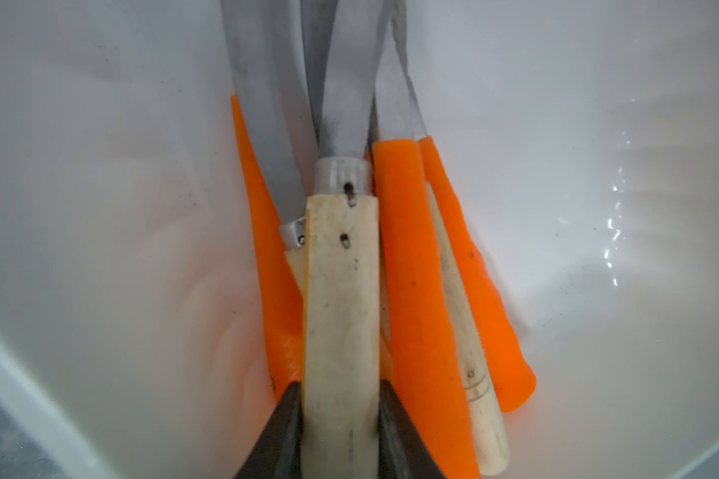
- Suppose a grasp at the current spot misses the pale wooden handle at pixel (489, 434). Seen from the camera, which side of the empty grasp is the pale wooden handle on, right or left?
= right
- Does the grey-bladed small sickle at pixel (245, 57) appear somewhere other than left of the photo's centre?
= no
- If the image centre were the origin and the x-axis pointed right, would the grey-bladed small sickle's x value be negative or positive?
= negative
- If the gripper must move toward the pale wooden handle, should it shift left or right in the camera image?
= right
